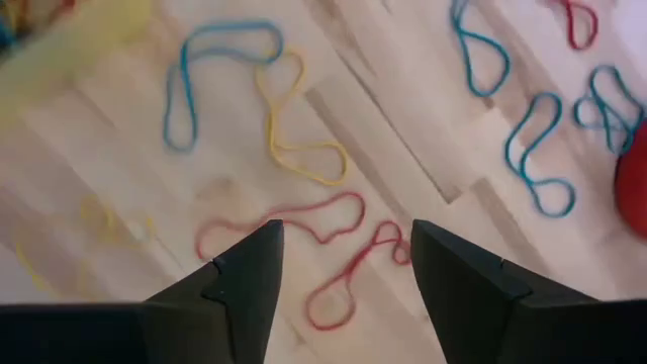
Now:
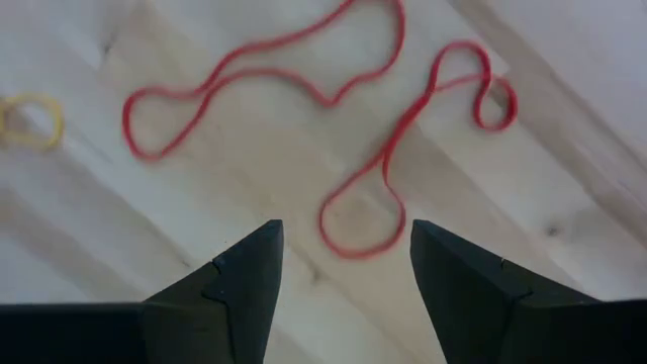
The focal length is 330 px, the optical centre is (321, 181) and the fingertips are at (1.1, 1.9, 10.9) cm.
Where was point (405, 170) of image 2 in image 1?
[358, 283]
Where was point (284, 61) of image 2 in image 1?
[303, 218]
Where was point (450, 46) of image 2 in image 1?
[384, 223]
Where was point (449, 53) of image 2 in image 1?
[384, 226]
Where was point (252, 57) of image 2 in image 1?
[286, 213]
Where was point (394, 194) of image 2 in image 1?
[350, 294]
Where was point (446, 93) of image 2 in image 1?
[381, 245]
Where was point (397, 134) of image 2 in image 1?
[356, 263]
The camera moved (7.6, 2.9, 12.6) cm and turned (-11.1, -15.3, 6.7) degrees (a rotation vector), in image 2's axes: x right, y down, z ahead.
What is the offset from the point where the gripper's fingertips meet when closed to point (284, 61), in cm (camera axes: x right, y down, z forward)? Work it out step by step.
Match in image 1: (303, 218)
Lens distortion: small
Without the rotation = (303, 218) rotated by (11.1, 15.3, -6.7) degrees = (393, 150)
Parallax in x = 393 - 284 = 109 px
Pixels from centre = 393 - 321 = 72 px
Depth = (focal length * move right - pixels from centre * move ahead) / parallax = (330 * 7.6 - 72 * 12.6) / 109 = (2508 - 907.2) / 109 = 1600.8 / 109 = 14.7 cm
Right of the camera = (x - centre x) * depth / focal length = (284 - 321) * 14.7 / 330 = -1.6 cm
Down from the camera = (y - centre y) * depth / focal length = (61 - 181) * 14.7 / 330 = -5.3 cm
From the fingertips = (right, down, depth) - fingertips = (-1.6, -5.3, 14.7) - (1.1, 1.9, 10.9) = (-2.7, -7.2, 3.8) cm
Between the fingers? no
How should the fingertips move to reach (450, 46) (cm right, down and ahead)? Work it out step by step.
Match in image 1: (384, 223)
Lens distortion: small
Without the rotation = (384, 223) rotated by (11.1, 15.3, -6.7) degrees = (483, 146)
Parallax in y = 146 - 46 = 100 px
Pixels from centre = 146 - 181 = -35 px
Depth = (focal length * move down - pixels from centre * move ahead) / parallax = (330 * 2.9 - (-35) * 12.6) / 100 = (957 - (-441)) / 100 = 1398 / 100 = 14.0 cm
Right of the camera = (x - centre x) * depth / focal length = (450 - 321) * 14.0 / 330 = 5.5 cm
Down from the camera = (y - centre y) * depth / focal length = (46 - 181) * 14.0 / 330 = -5.7 cm
From the fingertips = (right, down, depth) - fingertips = (5.5, -5.7, 14.0) - (1.1, 1.9, 10.9) = (4.4, -7.6, 3.1) cm
Between the fingers? no
